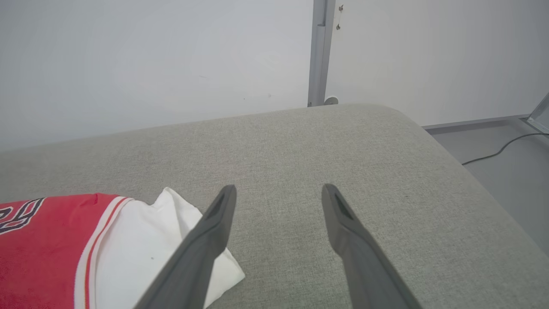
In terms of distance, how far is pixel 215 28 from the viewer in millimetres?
427

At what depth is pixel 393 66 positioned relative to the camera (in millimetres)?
619

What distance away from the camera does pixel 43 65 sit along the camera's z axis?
0.40m

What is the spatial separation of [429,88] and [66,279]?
90.9 centimetres

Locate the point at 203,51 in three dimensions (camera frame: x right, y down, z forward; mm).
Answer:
(-150, -216, 448)

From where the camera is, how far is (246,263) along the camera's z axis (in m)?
0.19

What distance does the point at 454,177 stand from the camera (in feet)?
0.87

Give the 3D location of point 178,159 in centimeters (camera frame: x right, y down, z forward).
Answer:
(-13.2, 0.9, 29.3)

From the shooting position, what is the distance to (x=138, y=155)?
0.997 ft

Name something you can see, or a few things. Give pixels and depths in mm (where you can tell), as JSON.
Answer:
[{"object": "pale wall", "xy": [150, 64], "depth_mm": 444}, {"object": "dark cable", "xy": [502, 149]}, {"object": "grey upright post", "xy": [319, 51], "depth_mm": 548}, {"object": "grey floor", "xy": [493, 132], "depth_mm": 830}]

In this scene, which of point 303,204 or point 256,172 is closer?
point 303,204

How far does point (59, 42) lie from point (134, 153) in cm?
30.8

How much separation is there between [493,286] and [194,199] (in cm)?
29.1

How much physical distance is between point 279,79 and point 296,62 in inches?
2.15

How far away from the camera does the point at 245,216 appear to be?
0.22 m

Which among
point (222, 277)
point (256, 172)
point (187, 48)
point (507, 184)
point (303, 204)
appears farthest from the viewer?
point (507, 184)

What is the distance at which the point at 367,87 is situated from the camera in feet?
2.12

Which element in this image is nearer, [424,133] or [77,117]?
[424,133]
